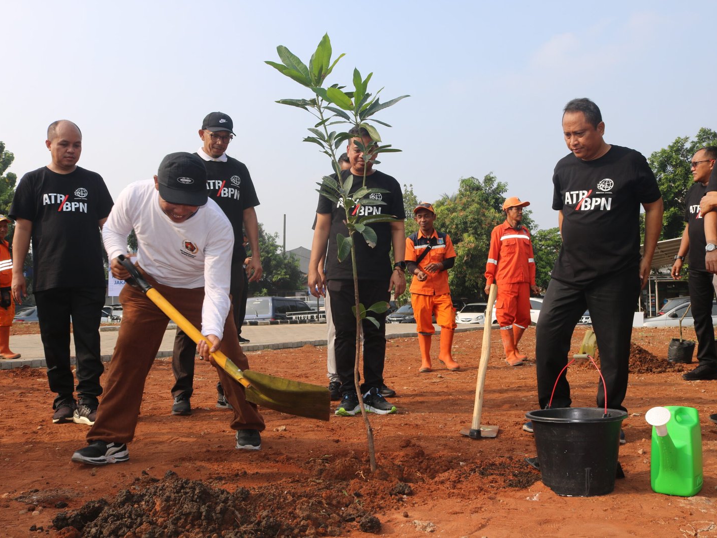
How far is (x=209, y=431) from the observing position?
4.59 meters

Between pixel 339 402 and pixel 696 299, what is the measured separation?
12.7ft

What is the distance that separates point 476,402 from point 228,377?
1.60 metres

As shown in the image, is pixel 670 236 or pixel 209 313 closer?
pixel 209 313

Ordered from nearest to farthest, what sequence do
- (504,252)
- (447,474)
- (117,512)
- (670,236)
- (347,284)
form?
(117,512) → (447,474) → (347,284) → (504,252) → (670,236)

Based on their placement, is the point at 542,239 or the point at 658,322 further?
the point at 542,239

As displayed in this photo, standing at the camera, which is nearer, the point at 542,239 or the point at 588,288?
the point at 588,288

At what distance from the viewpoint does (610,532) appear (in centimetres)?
264

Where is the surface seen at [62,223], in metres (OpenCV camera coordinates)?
(-2.24, -0.35, 5.00)

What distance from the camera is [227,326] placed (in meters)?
3.91

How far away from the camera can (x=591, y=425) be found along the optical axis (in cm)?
301

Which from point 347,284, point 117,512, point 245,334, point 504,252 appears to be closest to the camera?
point 117,512

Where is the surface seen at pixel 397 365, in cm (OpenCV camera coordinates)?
(53, 132, 906)

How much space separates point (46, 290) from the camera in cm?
489

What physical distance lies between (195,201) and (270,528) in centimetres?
171

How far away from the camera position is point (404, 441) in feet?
13.1

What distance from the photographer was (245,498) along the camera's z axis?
2.93m

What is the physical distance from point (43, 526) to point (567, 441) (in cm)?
233

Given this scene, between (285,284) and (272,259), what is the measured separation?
329 inches

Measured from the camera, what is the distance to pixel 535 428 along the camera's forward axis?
3.23m

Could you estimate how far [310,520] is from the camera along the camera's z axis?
2733mm

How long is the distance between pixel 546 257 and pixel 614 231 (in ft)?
114

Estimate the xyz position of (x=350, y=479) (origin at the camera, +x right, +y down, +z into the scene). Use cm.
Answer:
(-4, 109, 341)
